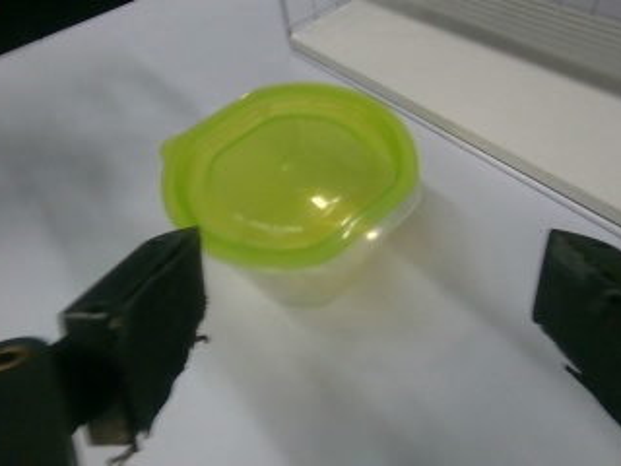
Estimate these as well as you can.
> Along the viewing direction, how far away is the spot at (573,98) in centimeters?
24.3cm
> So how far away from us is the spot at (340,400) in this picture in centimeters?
17.6cm
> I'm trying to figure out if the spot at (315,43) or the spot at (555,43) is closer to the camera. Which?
the spot at (555,43)
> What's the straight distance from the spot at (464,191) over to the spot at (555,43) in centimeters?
13.9cm
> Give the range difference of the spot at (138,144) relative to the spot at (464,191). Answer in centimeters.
6.9cm
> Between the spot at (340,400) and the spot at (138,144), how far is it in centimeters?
22.6cm
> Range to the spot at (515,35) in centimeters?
29.0cm
